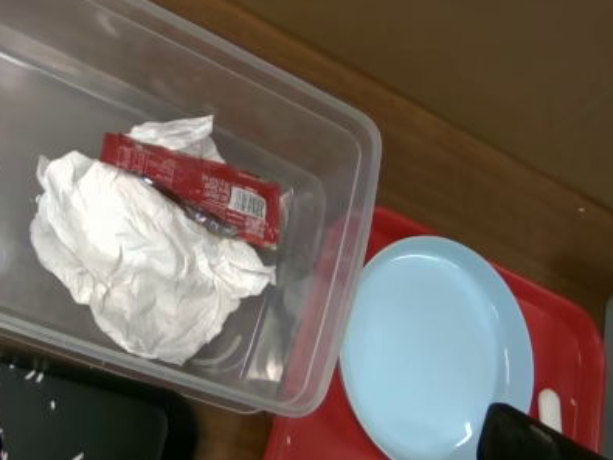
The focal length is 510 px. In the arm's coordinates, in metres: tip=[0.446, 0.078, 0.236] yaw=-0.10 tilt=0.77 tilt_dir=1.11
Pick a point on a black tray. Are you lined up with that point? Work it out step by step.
Black tray: at (120, 420)
Going straight down, the gripper lands at: (113, 397)
Offset right in the picture ≈ 0.005 m
Offset up in the picture ≈ -0.014 m
Picture right, in the arm's axes = (cos(yaw), sin(yaw)) = (cos(-0.10), sin(-0.10)) = (0.995, -0.100)
Picture up, in the arm's axes = (-sin(yaw), cos(yaw)) = (0.100, 0.995)
Move = offset right × picture right + offset up × picture up = 0.005 × (0.995, -0.100) + (-0.014) × (0.100, 0.995) = (0.004, -0.014) m
Target = tip + move = (0.446, 0.078) + (0.004, -0.014) = (0.450, 0.064) m
Length of the move = √(0.004² + (-0.014)²) = 0.015 m
Lined up (within 0.02 m)? 0.015 < 0.02, so yes
